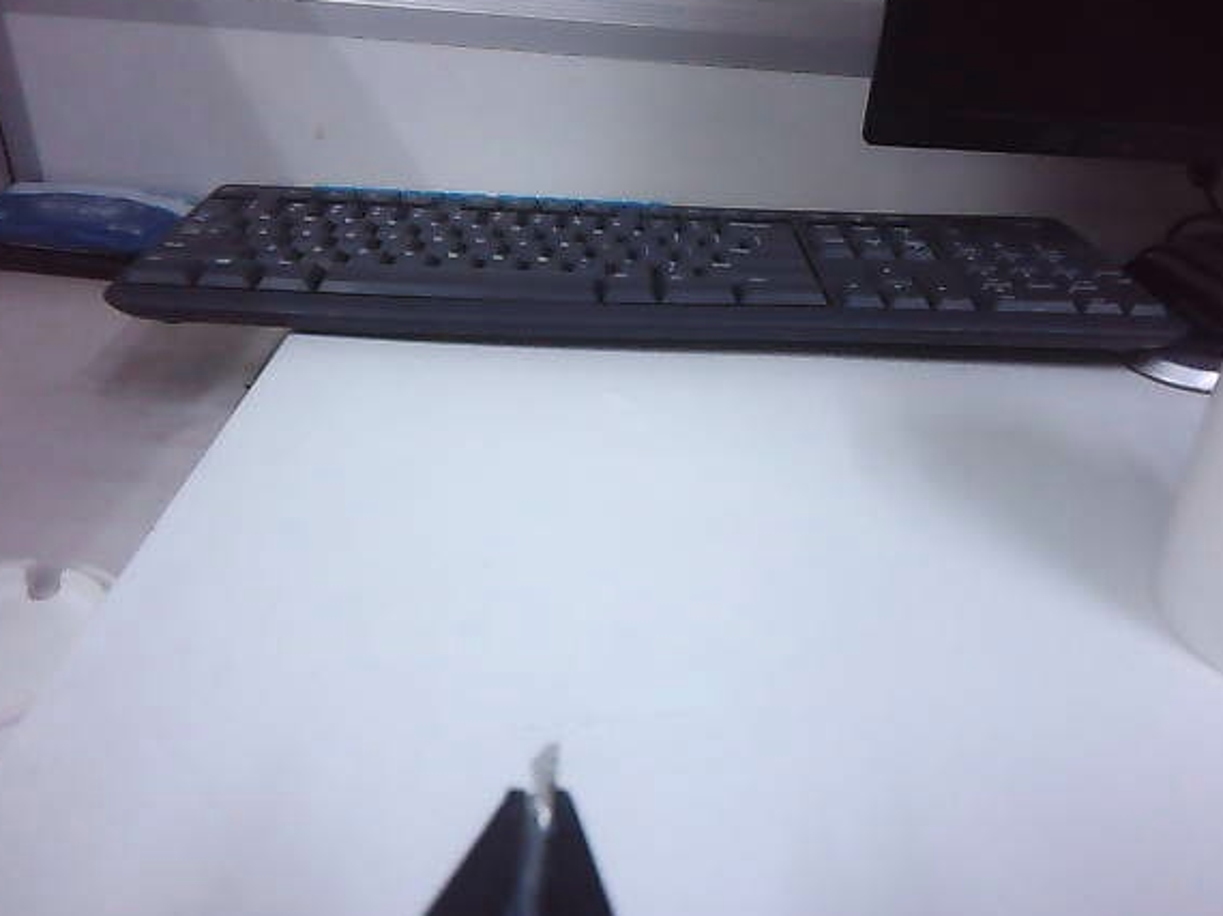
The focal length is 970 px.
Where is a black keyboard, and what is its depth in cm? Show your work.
Location: (342, 260)
Edges: (146, 253), (1149, 295)
Apparent size = √((1149 - 146)² + (295 - 253)²) = 1004 px
Real size ≈ 42.6 cm
Distance from the camera = focal length · real size / apparent size = 970 · 42.6 / 1004 = 41.2 cm
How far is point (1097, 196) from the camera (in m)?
0.590
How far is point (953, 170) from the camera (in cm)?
59.1
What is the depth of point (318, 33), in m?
0.562
